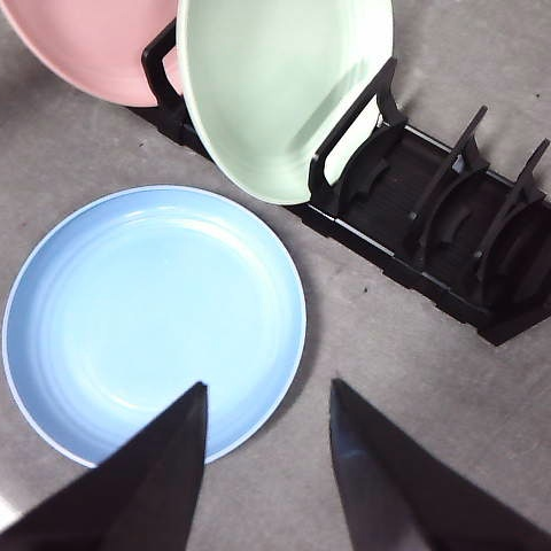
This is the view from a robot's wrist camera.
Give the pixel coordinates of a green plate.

(279, 93)

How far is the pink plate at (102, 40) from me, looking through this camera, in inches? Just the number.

16

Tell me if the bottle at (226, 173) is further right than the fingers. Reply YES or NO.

not visible

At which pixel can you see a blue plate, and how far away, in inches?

(154, 320), 15 inches

